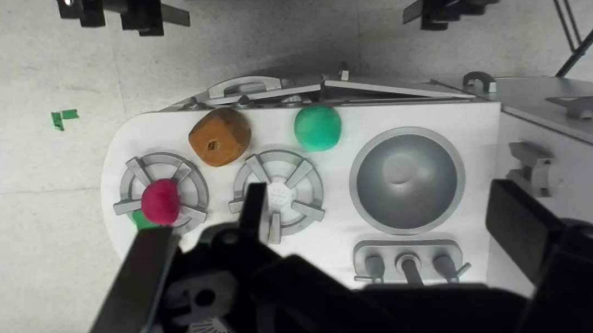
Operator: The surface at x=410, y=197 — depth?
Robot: The depth is 59.0cm.
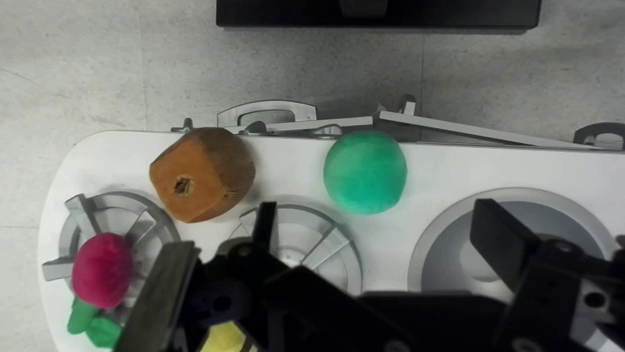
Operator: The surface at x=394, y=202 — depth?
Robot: The depth is 28.4cm.
